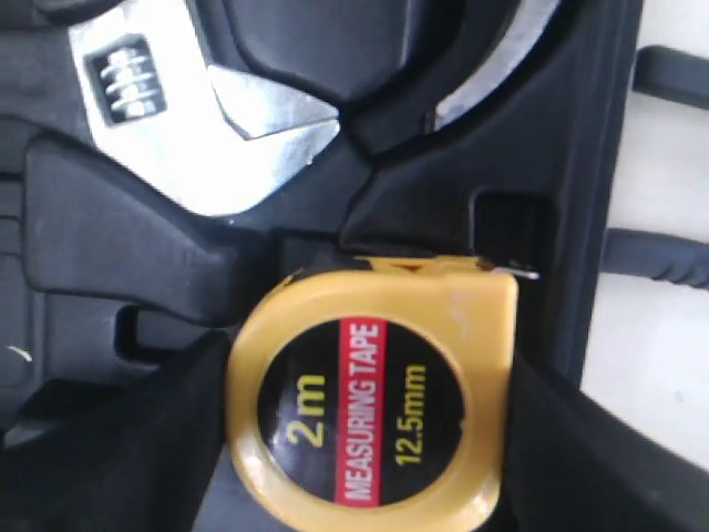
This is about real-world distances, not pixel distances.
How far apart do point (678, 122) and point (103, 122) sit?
13.6 cm

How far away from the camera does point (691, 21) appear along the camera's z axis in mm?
134

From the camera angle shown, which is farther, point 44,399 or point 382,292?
point 44,399

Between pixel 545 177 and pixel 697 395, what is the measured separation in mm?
82

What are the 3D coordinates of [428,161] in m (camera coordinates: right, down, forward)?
(0.016, -0.018, 0.117)

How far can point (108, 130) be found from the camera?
4.65 inches

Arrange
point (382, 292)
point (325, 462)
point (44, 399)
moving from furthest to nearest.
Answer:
point (44, 399) > point (382, 292) > point (325, 462)

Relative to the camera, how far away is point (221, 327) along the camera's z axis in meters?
0.126

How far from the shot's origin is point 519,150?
11.5 centimetres

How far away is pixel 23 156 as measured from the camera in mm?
120

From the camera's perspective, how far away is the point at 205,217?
121mm

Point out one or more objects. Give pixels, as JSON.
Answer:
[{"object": "yellow-and-black tape measure", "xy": [372, 403]}]

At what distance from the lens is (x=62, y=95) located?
0.118m

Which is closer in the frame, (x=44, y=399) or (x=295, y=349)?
(x=295, y=349)

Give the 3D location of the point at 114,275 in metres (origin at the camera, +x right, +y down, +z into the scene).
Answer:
(-0.053, 0.007, 0.121)

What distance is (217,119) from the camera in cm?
11.6
